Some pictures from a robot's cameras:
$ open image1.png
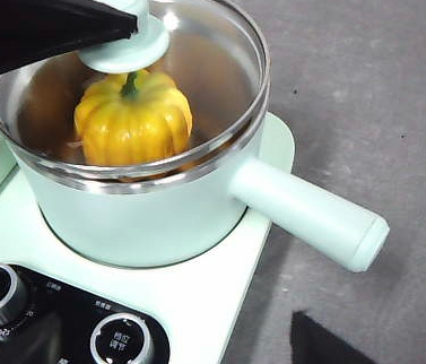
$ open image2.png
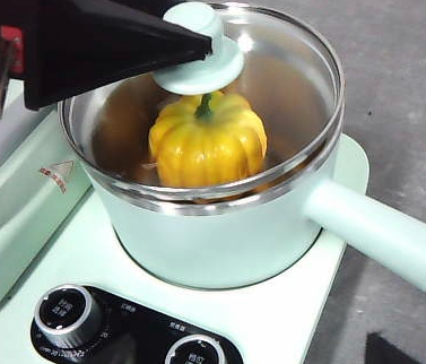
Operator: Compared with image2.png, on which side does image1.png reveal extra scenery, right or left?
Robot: right
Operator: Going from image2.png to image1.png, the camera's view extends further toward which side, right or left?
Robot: right
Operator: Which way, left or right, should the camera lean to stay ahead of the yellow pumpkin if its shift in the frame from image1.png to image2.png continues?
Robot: right
